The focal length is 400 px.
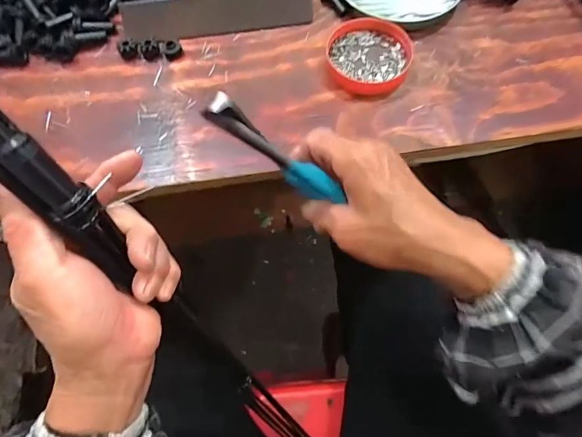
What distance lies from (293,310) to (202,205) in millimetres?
356

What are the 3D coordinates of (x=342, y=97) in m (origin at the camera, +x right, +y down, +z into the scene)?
(0.048, -0.114, 0.375)

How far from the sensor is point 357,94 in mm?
377

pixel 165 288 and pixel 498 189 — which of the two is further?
pixel 498 189

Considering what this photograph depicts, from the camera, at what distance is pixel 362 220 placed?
0.799 feet

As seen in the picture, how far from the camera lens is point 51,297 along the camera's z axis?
7.90 inches

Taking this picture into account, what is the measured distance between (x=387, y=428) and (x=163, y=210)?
71.1 centimetres

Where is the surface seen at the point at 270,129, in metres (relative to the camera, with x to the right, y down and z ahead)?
(-0.019, -0.081, 0.365)

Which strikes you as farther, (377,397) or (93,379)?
(377,397)

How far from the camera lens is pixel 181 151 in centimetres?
36.4

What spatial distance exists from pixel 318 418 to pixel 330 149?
410mm

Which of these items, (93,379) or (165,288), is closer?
(93,379)

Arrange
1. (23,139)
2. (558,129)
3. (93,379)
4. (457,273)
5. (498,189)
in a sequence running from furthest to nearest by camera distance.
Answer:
(498,189) → (558,129) → (457,273) → (93,379) → (23,139)

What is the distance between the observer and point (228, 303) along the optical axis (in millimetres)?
1036

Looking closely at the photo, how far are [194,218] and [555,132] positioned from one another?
80.3cm

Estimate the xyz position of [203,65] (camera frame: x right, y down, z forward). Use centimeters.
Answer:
(-8.7, -15.2, 39.7)

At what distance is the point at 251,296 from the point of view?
104.0 cm

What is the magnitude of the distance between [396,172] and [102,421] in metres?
0.222

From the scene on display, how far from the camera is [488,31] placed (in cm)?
40.9

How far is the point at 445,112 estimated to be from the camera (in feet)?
1.213

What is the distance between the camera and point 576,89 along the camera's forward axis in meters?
0.375

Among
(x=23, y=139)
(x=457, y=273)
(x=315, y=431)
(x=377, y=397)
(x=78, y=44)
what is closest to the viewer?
(x=23, y=139)

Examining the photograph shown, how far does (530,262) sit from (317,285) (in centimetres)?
79.2
